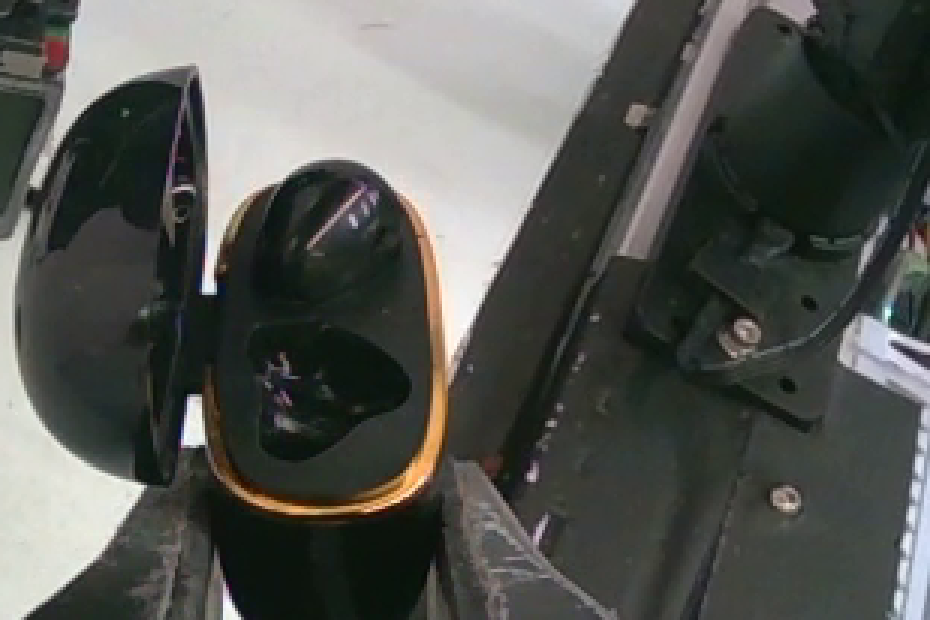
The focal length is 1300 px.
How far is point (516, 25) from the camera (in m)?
0.495
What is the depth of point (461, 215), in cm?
42.9
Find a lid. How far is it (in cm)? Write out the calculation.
Location: (115, 248)
Opposite edges: (20, 268), (200, 276)
Span in the image = √((200 − 20)² + (276 − 268)²) = 180 px
Actual span ≈ 1.7 cm
Distance = focal length × actual span / span in the image = 1300 × 1.7 / 180 = 12.3 cm
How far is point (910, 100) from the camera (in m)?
0.379
